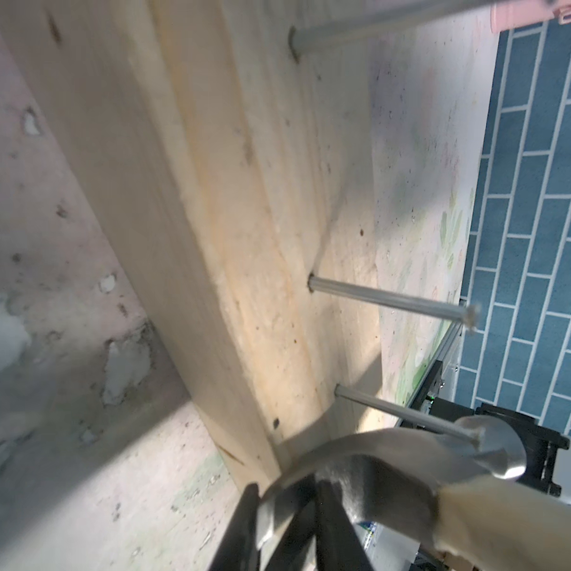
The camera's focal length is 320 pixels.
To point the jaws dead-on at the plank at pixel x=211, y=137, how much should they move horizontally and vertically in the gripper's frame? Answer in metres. 0.014 to the left / 0.087 up
